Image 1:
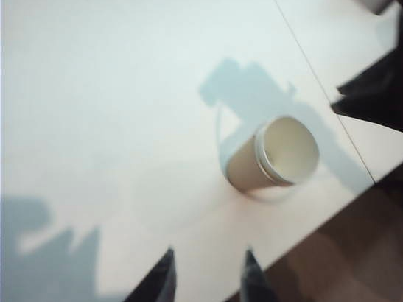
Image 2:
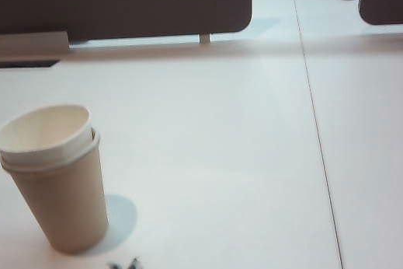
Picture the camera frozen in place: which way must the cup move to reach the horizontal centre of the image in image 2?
right
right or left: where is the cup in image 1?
right
